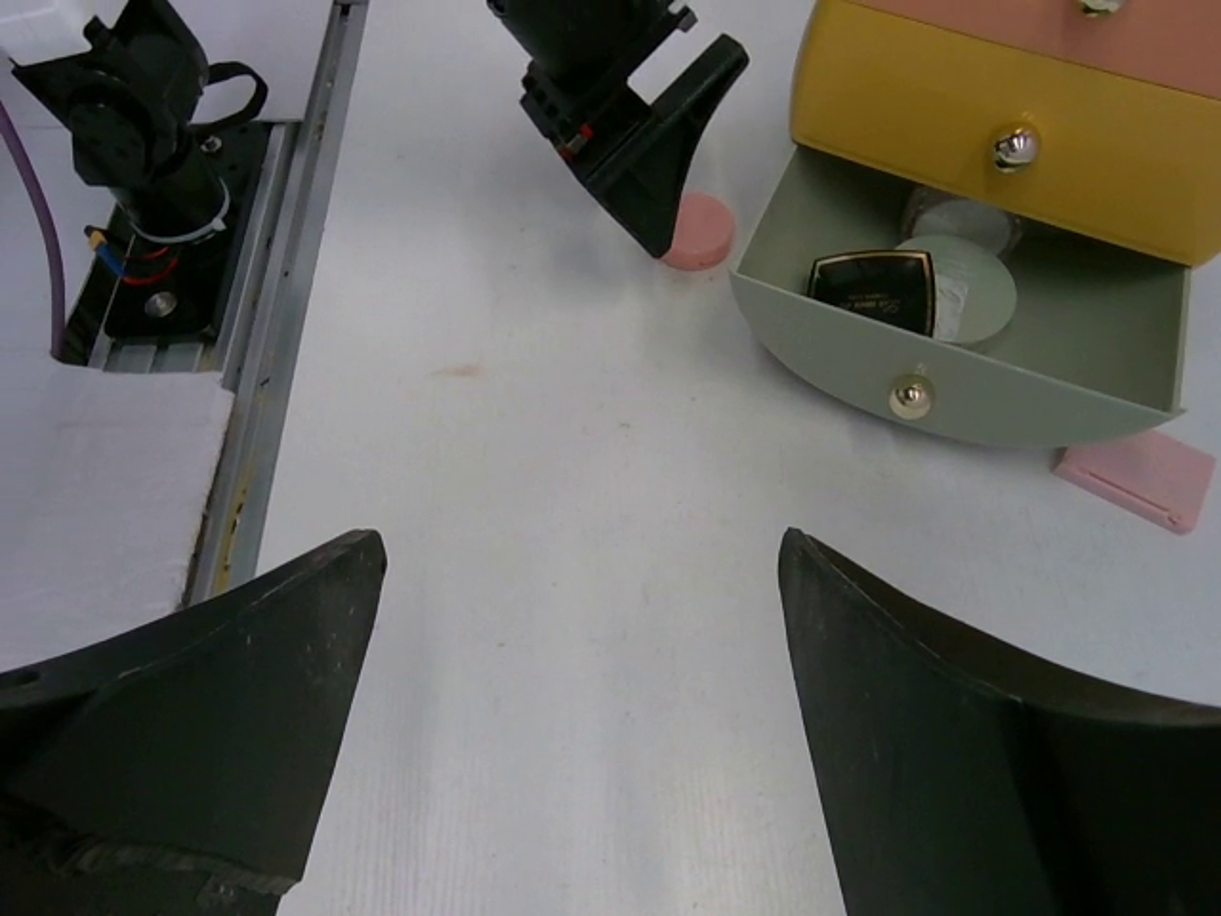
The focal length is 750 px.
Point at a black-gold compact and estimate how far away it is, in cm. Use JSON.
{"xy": [888, 287], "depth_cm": 40.0}
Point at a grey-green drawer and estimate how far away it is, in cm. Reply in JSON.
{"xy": [1082, 367], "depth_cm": 38.2}
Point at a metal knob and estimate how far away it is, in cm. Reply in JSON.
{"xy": [1015, 151], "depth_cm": 34.9}
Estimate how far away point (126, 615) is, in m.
0.387
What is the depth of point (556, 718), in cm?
36.4
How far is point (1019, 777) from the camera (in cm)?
6.5
